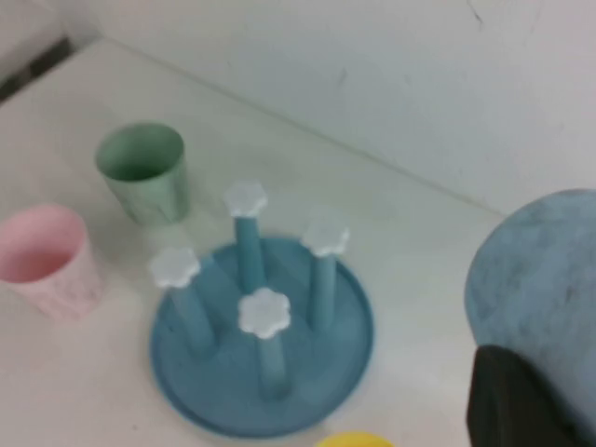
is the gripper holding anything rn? It looks like there's a blue-grey rounded object at the gripper on the right edge, but I can't tell for sure whether it's gripped.
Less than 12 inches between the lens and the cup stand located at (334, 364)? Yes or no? No
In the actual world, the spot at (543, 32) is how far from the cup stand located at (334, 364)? The distance is about 11.8 inches.
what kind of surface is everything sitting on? It's a plain, light-colored flat surface, off-white or pale grey.
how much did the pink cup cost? Can't tell the pink cup's price from a photo.
